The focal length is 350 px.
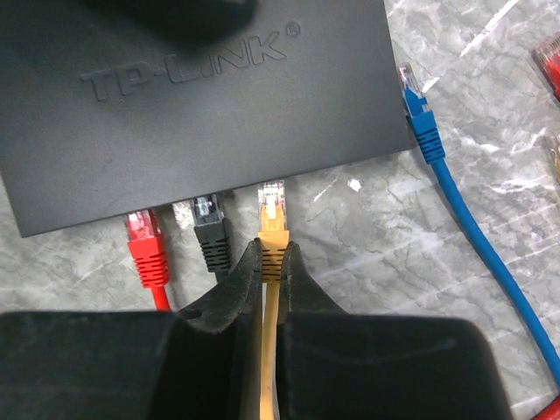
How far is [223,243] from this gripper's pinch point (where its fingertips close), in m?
0.023

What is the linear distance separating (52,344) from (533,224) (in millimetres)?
194

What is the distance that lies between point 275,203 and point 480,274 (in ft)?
0.355

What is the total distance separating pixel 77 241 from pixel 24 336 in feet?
0.484

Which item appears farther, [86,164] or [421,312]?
[421,312]

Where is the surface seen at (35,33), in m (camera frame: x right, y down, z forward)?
(-0.094, -0.065, 0.127)

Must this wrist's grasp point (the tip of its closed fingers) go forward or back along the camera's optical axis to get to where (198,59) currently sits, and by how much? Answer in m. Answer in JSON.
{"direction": "back", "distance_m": 0.020}

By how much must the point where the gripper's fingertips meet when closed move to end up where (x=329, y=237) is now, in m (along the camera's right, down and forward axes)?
(0.026, -0.005, 0.014)

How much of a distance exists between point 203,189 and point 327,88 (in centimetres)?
6.2

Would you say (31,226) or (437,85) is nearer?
(31,226)

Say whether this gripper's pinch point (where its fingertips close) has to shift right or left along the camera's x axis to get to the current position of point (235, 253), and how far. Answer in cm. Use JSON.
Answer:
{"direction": "left", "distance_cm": 1.9}

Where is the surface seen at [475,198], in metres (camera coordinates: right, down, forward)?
(0.090, -0.005, 0.163)

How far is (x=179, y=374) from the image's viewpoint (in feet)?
0.122

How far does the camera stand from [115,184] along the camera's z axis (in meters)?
0.134

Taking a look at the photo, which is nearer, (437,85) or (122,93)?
(122,93)

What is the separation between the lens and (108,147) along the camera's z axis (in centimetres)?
13.2

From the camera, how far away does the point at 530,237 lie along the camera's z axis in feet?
0.544

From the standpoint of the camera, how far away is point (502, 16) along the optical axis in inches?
6.07

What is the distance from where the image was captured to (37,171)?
0.133 m

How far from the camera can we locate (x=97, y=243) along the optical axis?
0.528ft

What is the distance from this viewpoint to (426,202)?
16.3 cm

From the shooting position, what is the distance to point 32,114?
0.427ft

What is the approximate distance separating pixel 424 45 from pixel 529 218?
96 millimetres

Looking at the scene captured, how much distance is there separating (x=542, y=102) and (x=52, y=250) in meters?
0.240

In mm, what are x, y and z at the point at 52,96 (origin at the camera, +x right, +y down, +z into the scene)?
(-89, -42, 130)
